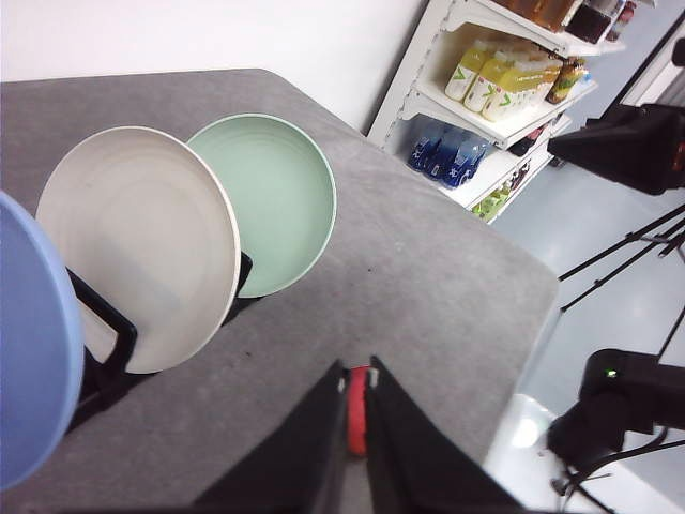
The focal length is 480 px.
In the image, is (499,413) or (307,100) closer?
(499,413)

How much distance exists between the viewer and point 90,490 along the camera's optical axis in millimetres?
365

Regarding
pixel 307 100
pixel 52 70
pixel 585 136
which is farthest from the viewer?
pixel 307 100

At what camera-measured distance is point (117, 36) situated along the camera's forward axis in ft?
2.486

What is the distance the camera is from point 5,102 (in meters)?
0.635

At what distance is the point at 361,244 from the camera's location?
2.387ft

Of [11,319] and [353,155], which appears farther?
[353,155]

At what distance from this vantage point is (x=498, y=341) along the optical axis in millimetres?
689

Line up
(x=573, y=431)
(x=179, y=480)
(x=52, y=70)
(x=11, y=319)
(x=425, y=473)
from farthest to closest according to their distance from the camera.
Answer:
(x=52, y=70), (x=573, y=431), (x=179, y=480), (x=11, y=319), (x=425, y=473)

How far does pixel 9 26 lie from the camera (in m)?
0.633

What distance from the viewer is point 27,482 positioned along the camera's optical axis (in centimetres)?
35.6

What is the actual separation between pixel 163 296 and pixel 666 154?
1.318 feet

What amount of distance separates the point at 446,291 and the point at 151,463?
18.17 inches

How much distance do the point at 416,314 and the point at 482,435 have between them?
17.6 centimetres

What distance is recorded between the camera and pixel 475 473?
76 millimetres

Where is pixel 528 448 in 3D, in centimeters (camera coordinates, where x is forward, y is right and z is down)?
(56.6, 19.9, 22.2)

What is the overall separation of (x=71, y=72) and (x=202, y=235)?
51.4 centimetres

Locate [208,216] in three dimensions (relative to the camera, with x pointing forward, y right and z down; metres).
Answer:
(0.405, -0.123, -0.033)

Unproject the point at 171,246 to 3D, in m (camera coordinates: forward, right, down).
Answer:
(0.424, -0.161, -0.008)

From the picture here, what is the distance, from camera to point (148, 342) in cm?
42.0

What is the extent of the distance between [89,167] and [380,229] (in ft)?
1.468

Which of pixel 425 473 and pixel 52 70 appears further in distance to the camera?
pixel 52 70

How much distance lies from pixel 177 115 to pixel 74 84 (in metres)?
0.147
